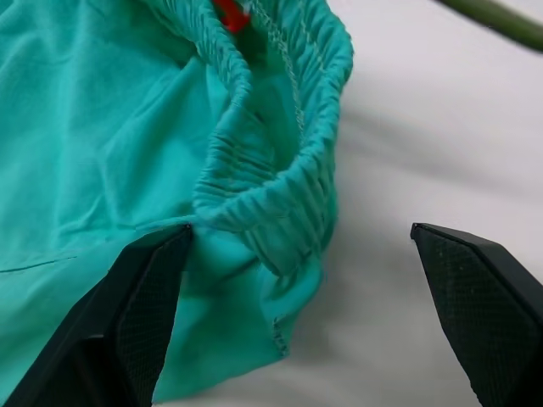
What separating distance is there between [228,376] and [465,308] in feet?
0.203

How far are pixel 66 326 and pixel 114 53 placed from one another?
110 millimetres

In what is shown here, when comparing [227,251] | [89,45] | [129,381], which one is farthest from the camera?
[89,45]

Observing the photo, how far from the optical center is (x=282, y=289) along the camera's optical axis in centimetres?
8.1

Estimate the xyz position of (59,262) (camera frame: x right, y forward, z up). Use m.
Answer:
(-0.063, 0.100, -0.018)

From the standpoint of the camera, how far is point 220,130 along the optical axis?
0.080 m

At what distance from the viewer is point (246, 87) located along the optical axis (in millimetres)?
80

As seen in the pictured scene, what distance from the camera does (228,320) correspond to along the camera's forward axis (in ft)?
0.303

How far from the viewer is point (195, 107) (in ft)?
0.395

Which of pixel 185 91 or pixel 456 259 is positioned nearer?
pixel 456 259

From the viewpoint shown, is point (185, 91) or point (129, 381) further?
point (185, 91)

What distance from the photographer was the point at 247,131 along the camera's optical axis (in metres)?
0.083

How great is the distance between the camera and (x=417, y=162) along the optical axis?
116 millimetres

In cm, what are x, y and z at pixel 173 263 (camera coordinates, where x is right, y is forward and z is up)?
(-2.3, 8.2, -1.5)

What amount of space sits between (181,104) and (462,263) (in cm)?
10.0

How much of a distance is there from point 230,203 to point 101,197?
64mm

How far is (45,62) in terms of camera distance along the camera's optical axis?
13.4cm

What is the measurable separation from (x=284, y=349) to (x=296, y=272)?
2.4 centimetres

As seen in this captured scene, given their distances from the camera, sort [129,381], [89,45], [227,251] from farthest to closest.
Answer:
1. [89,45]
2. [227,251]
3. [129,381]

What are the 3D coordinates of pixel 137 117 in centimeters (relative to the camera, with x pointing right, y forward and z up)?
(-4.5, 11.6, 3.0)

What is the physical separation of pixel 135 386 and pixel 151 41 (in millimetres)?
123

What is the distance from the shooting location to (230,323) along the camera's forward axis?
0.302 feet

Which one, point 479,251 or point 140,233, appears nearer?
point 479,251
